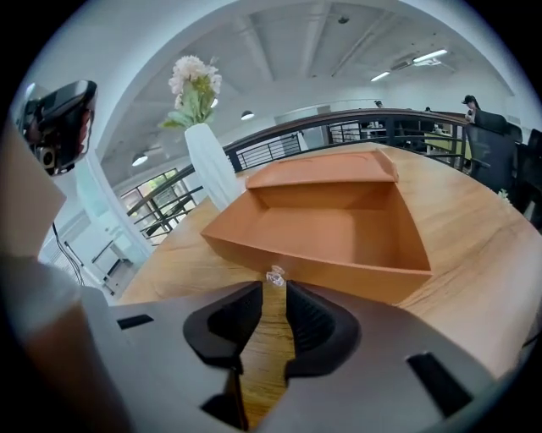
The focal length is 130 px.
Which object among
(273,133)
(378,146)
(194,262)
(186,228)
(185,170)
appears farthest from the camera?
(185,170)

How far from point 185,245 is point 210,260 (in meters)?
0.12

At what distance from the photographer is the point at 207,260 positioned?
207mm

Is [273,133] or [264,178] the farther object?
[273,133]

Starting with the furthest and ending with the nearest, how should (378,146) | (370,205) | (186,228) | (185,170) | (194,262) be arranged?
(185,170), (378,146), (186,228), (194,262), (370,205)

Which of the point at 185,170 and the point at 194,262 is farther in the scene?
the point at 185,170

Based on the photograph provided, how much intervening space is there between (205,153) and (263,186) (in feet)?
0.42

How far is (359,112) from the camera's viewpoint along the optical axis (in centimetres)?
64.7

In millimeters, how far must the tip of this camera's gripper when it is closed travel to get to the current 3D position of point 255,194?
167

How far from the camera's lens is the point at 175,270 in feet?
0.70

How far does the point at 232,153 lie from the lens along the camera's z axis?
913mm

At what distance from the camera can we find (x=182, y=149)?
4.18 meters

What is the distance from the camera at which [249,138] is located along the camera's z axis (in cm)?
84.3

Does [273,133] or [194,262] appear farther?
[273,133]

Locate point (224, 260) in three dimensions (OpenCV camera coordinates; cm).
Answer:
(-7.8, 6.8, 19.2)

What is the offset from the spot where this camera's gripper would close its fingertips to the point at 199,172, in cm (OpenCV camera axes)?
(-13.4, -13.8, 11.1)

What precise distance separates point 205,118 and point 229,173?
0.13m

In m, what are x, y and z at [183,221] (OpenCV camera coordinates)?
(-0.326, 0.016, 0.409)

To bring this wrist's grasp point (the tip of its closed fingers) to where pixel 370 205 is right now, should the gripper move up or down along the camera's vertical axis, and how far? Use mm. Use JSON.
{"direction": "up", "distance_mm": 71}

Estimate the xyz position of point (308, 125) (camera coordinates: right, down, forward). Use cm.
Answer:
(23.9, -62.9, 75.0)

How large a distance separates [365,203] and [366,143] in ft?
3.07

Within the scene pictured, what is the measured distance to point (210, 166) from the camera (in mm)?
216

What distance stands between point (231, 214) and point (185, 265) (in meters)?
0.14

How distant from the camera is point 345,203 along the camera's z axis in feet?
0.61

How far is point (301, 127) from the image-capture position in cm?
76.4

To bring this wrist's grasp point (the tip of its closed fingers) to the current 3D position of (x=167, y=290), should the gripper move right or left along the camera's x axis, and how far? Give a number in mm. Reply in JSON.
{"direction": "left", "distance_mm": 190}

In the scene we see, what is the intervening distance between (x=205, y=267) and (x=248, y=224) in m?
0.11
